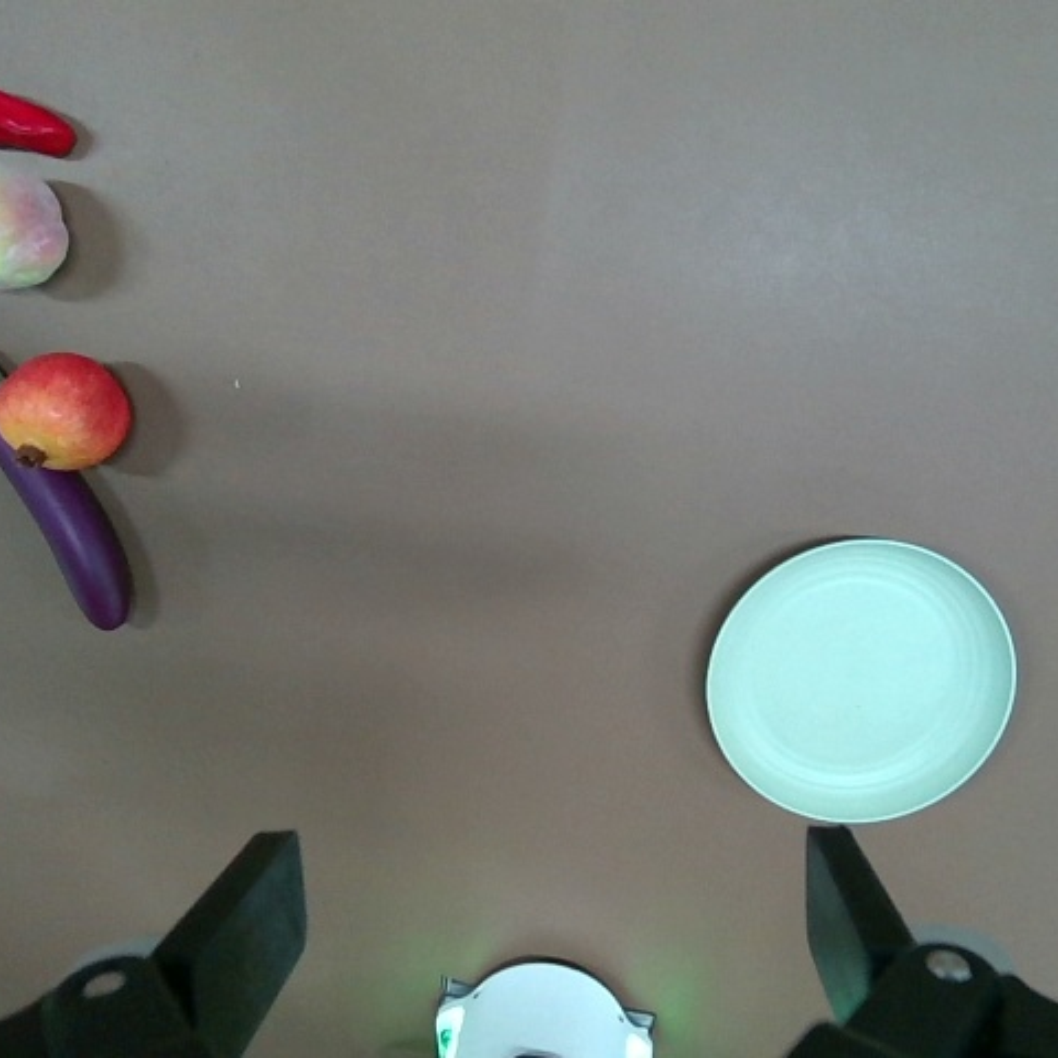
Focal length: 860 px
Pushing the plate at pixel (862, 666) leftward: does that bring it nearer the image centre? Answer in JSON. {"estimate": "yes"}
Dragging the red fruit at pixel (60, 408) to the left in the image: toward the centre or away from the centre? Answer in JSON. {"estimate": "away from the centre"}
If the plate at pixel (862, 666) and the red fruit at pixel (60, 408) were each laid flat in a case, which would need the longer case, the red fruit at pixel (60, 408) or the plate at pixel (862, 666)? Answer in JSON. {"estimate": "the plate"}
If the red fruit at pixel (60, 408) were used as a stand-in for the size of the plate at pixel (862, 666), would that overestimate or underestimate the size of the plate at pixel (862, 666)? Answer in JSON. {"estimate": "underestimate"}
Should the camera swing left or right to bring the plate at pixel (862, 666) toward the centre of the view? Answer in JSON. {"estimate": "right"}
